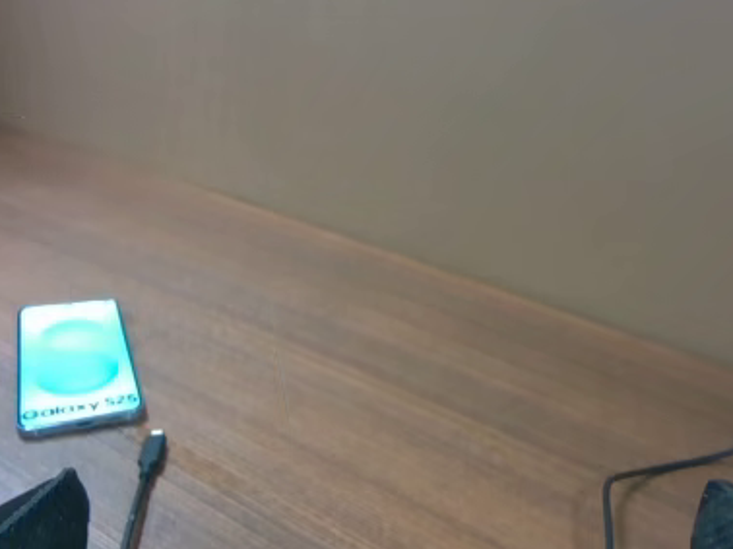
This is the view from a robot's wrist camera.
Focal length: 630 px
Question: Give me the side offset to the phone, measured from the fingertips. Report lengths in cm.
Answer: left: 19.4

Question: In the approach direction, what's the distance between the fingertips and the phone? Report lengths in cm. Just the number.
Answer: 24.9

